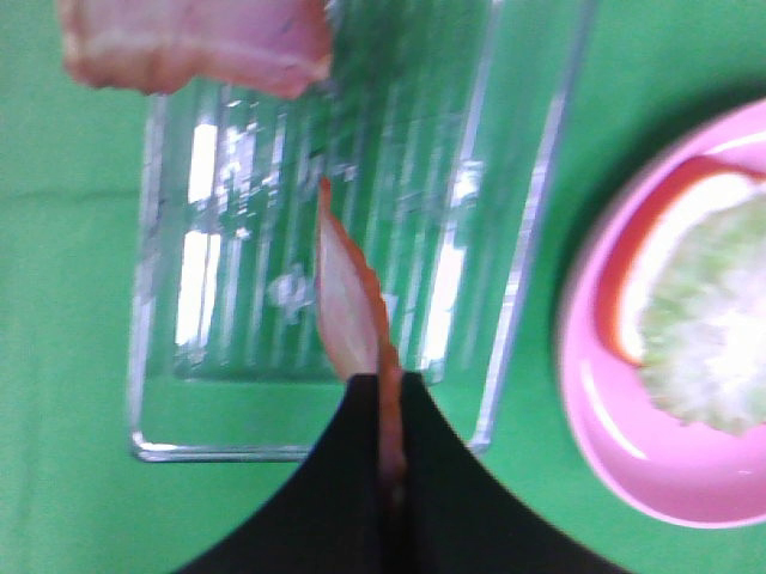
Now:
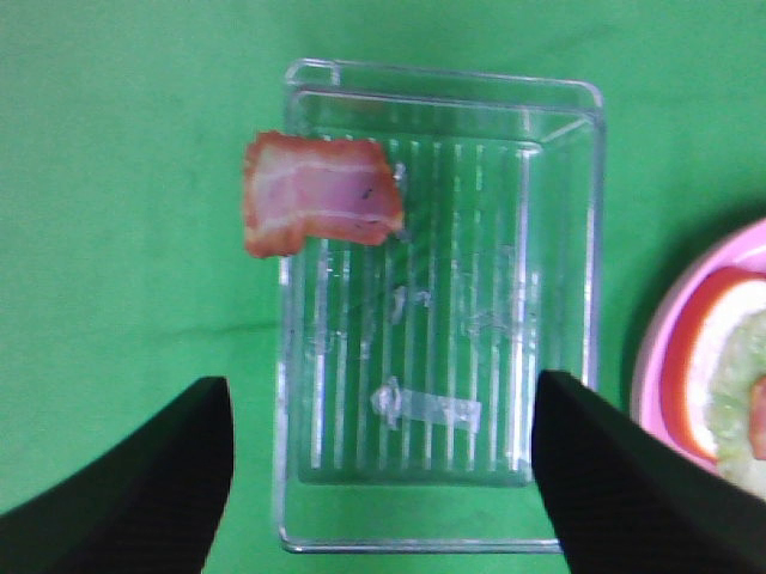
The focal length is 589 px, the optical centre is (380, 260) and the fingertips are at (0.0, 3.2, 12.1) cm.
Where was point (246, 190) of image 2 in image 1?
out of view
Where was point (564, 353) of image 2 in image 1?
[497, 246]
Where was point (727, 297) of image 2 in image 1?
[693, 191]
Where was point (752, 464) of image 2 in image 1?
[675, 371]
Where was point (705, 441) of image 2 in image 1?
[633, 346]
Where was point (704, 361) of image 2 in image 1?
[651, 261]
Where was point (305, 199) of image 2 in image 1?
[198, 22]
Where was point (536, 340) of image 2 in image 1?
[469, 229]
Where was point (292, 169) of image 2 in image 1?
out of view
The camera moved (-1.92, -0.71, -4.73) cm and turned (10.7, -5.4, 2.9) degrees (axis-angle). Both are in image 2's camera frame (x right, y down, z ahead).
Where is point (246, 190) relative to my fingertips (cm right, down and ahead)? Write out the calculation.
In image 1: out of view, so can't triangulate
Estimated depth ≈ 18.8 cm
Right of the camera = (x − centre x) × depth / focal length = (246 − 380) × 18.8 / 589 = -4.3 cm
Down from the camera = (y − centre y) × depth / focal length = (190 − 260) × 18.8 / 589 = -2.2 cm
Offset = (right, down, depth) − fingertips = (-4.3, -2.2, 18.8) − (0.0, 3.2, 12.1) = (-4.3, -5.4, 6.7) cm
Between the fingers? no
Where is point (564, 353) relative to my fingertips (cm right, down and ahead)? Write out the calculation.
In image 1: (497, 246)
Lens distortion: small, but the parallax is too slight for a reliable depth
Estimated depth ≈ 28.7 cm
Right of the camera = (x − centre x) × depth / focal length = (564 − 380) × 28.7 / 589 = 9.0 cm
Down from the camera = (y − centre y) × depth / focal length = (353 − 260) × 28.7 / 589 = 4.5 cm
Offset = (right, down, depth) − fingertips = (9.0, 4.5, 28.7) − (0.0, 3.2, 12.1) = (9.0, 1.3, 16.6) cm
Between the fingers? no
